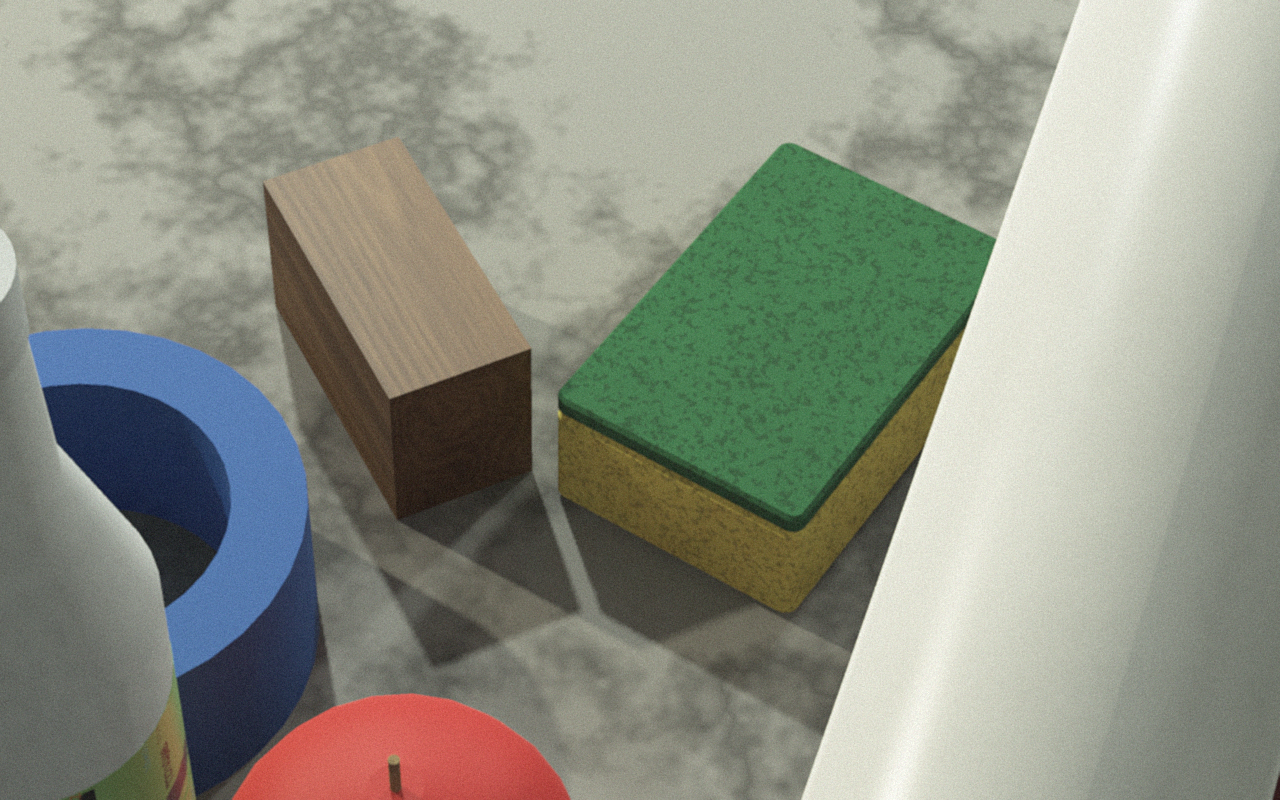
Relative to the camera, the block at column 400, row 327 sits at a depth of 0.75 m.
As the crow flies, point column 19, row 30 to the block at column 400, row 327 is 0.20 m.
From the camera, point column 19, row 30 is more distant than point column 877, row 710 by 0.46 m.
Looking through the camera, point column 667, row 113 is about 0.87 m away.
